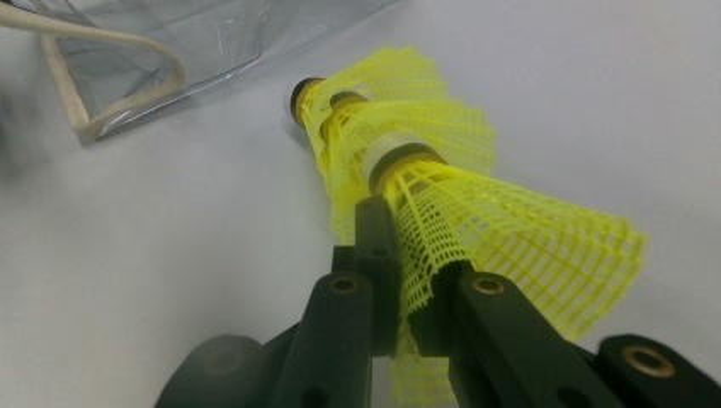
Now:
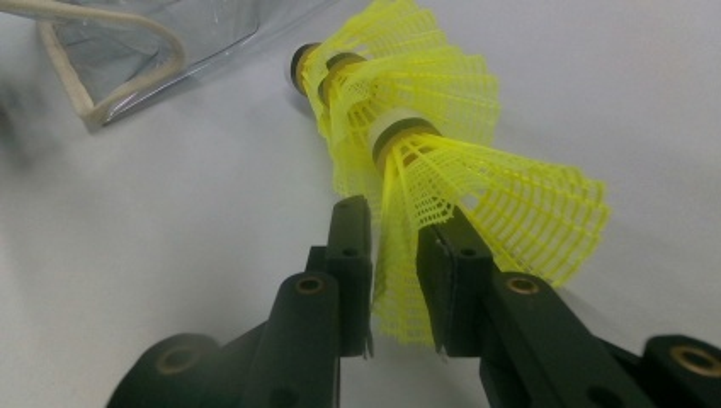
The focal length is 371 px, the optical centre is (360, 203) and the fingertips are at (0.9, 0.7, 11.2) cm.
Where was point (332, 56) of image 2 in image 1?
[334, 94]
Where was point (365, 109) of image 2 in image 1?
[365, 149]
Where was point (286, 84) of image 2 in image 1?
[284, 113]
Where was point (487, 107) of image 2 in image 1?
[483, 156]
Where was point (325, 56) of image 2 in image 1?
[328, 94]
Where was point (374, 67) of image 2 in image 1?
[378, 112]
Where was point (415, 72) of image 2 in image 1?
[416, 116]
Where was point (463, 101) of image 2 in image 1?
[460, 147]
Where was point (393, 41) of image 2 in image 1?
[394, 84]
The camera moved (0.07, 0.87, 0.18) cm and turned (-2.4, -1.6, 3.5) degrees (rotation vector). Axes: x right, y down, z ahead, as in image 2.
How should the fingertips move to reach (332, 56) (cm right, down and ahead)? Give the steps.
Same point in image 1: (334, 94)
Lens distortion: small
Without the rotation = (334, 94) rotated by (2.4, 1.6, -3.5) degrees = (337, 79)
Parallax in y = 79 − 56 = 23 px
Pixels from centre = 79 − 203 = -124 px
Depth = (focal length × move down − pixels from centre × move ahead) / parallax = (371 × 0.87 − (-124) × 0.18) / 23 = (322.77 − (-22.32)) / 23 = 345.09 / 23 = 15.0 cm
Right of the camera = (x − centre x) × depth / focal length = (332 − 360) × 15.0 / 371 = -1.1 cm
Down from the camera = (y − centre y) × depth / focal length = (56 − 203) × 15.0 / 371 = -5.9 cm
From the fingertips = (right, down, depth) − fingertips = (-1.1, -5.9, 15.0) − (0.9, 0.7, 11.2) = (-2.0, -6.6, 3.8) cm
Would the fingertips close on that exact spot? no
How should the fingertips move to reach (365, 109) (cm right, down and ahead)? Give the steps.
Same point in image 1: (365, 149)
Lens distortion: small
Without the rotation = (365, 149) rotated by (2.4, 1.6, -3.5) degrees = (372, 132)
Parallax in y = 132 − 109 = 23 px
Pixels from centre = 132 − 203 = -71 px
Depth = (focal length × move down − pixels from centre × move ahead) / parallax = (371 × 0.87 − (-71) × 0.18) / 23 = (322.77 − (-12.78)) / 23 = 335.55 / 23 = 14.6 cm
Right of the camera = (x − centre x) × depth / focal length = (365 − 360) × 14.6 / 371 = 0.2 cm
Down from the camera = (y − centre y) × depth / focal length = (109 − 203) × 14.6 / 371 = -3.7 cm
From the fingertips = (right, down, depth) − fingertips = (0.2, -3.7, 14.6) − (0.9, 0.7, 11.2) = (-0.7, -4.4, 3.4) cm
Would the fingertips close on that exact spot? no
